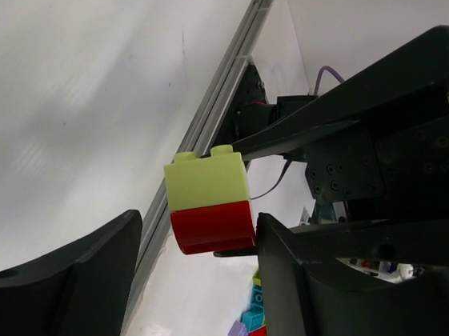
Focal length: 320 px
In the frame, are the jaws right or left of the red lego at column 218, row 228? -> left
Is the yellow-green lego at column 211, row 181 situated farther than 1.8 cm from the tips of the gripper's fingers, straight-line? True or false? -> true
